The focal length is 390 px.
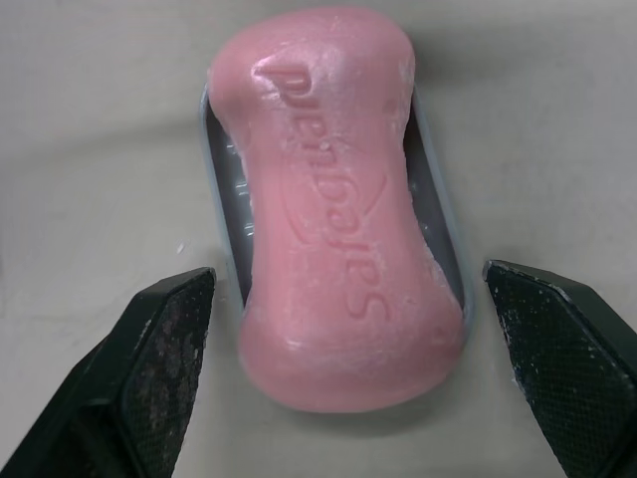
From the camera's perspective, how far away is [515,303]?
0.084m

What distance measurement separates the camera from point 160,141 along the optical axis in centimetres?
11.8

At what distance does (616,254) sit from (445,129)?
57 mm

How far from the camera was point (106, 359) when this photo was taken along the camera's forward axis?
60 mm

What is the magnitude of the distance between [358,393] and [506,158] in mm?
77

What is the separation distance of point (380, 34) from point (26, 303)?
124mm

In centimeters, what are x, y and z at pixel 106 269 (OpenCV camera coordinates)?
(-6.3, 0.9, 11.4)

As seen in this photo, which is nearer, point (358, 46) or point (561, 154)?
point (358, 46)

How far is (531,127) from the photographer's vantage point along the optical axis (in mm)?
111

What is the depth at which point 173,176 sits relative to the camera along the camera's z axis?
0.116 metres

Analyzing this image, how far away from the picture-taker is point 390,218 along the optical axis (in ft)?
0.274

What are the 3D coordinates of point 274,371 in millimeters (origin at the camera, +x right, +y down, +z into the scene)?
(-10, 27, 81)

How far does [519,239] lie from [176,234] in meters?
0.096

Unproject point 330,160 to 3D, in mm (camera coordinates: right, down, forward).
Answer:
(2, -17, 85)

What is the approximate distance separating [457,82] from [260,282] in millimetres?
81

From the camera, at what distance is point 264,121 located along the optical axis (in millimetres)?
87

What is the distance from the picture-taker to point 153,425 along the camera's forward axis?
0.208ft

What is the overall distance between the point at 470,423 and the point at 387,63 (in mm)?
88

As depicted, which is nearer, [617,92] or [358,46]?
[358,46]

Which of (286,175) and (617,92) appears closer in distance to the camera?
(286,175)

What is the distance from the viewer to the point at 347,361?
7.7cm
